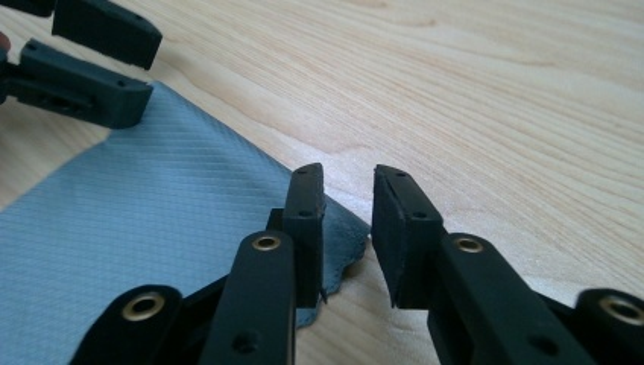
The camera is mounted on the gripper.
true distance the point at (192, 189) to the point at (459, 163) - 11.4cm
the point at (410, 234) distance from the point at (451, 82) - 12.2cm
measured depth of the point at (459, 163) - 14.0cm
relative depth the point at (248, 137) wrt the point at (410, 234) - 8.6cm
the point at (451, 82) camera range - 16.4cm
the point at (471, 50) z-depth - 17.5cm
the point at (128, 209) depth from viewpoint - 13.7cm
